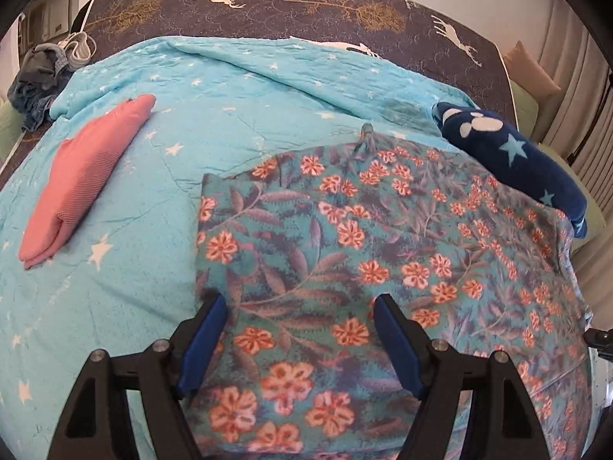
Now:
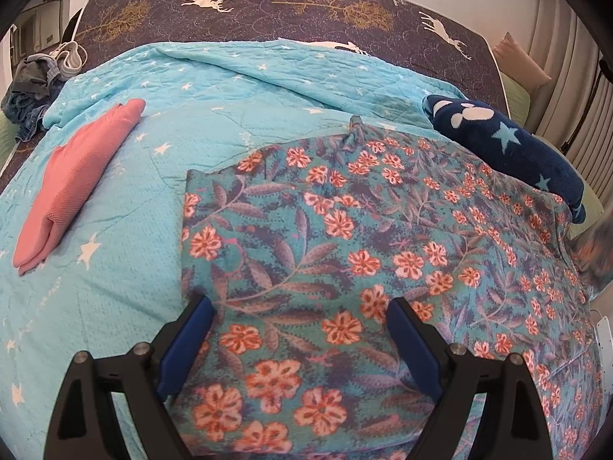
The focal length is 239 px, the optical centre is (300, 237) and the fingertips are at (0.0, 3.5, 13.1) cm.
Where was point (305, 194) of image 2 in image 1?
[319, 203]
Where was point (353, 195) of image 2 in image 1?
[363, 205]
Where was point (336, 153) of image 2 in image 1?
[348, 162]
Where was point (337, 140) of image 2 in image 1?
[350, 150]
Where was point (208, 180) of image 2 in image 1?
[225, 185]
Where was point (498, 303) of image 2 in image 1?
[498, 315]
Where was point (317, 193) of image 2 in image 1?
[330, 202]
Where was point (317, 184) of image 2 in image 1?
[330, 193]
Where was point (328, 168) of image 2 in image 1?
[341, 177]
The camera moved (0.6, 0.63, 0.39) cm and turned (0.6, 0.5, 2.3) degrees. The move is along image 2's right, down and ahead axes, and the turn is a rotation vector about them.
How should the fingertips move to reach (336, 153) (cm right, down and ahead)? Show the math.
In image 1: (348, 162)
Lens distortion: small
Without the rotation = (348, 162) rotated by (-0.6, -0.5, -2.3) degrees = (343, 163)
Shift in y = 163 - 153 = 10 px
Pixels from centre = 163 - 237 = -74 px
Depth = (focal length · move down - pixels from centre · move ahead) / shift = (239 · 0.63 - (-74) · 0.39) / 10 = (150.57 - (-28.86)) / 10 = 179.43 / 10 = 17.9 cm
Right of the camera ≈ 2.8 cm
Down from the camera ≈ -6.7 cm
Offset = (right, down, depth) - fingertips = (2.8, -6.7, 17.9) - (0.0, 3.5, 13.1) = (2.8, -10.2, 4.8) cm
If I closed now, would that point be between the fingertips? no
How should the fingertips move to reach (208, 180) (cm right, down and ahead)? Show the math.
In image 1: (225, 185)
Lens distortion: too large to triangulate
Depth ≈ 13.6 cm
Right of the camera ≈ -5.7 cm
Down from the camera ≈ -3.5 cm
Offset = (right, down, depth) - fingertips = (-5.7, -3.5, 13.6) - (0.0, 3.5, 13.1) = (-5.7, -7.0, 0.5) cm
If I closed now, would that point be between the fingertips? no
